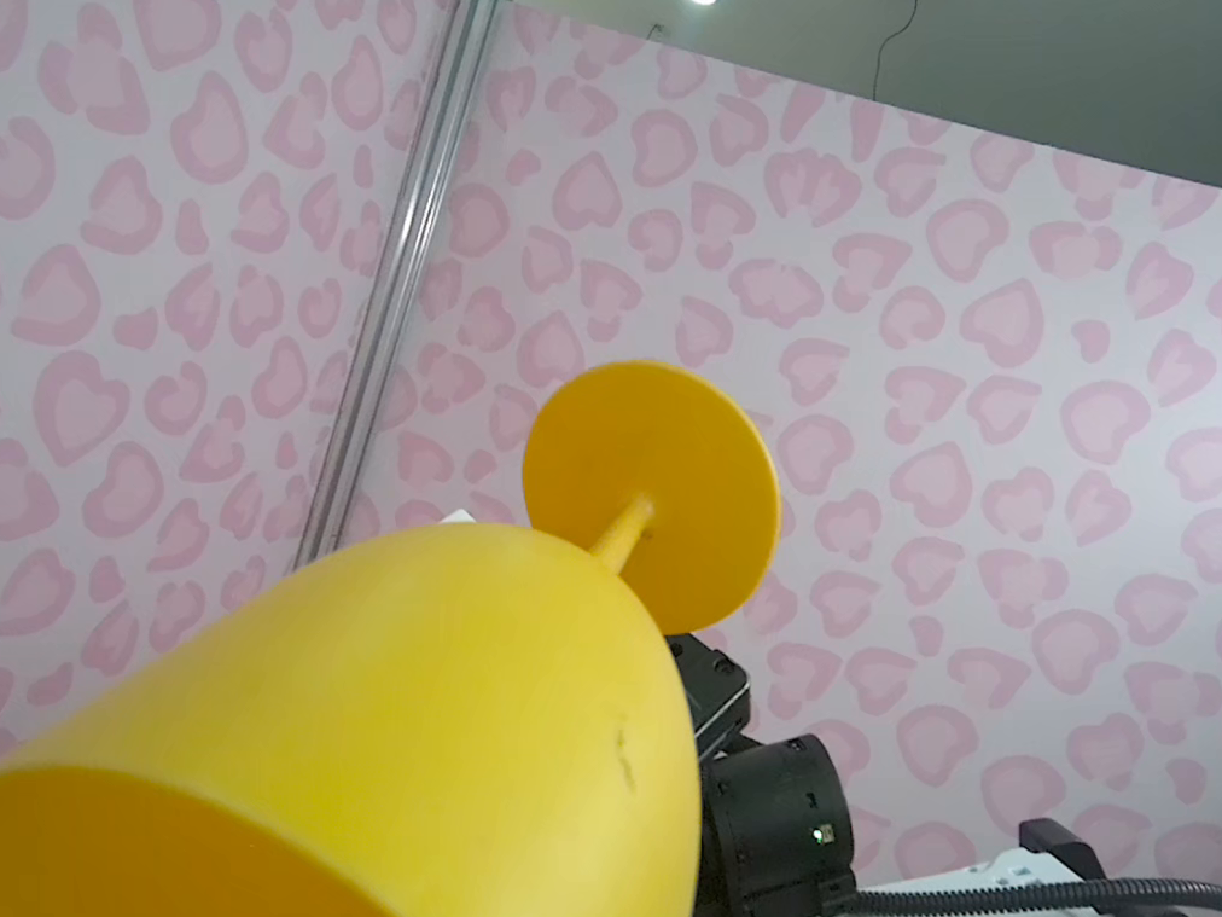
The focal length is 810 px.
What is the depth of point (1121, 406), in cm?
73.3
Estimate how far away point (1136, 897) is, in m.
0.37
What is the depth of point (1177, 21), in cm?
205.0
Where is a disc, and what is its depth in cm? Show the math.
Position in the image: (620, 401)
Edge pixels: (551, 396), (765, 570)
Apparent size = sqrt((765 - 551)**2 + (570 - 396)**2) = 276 px
Real size ~ 6.3 cm
Depth = focal length * real size / apparent size = 810 * 6.3 / 276 = 18.5 cm
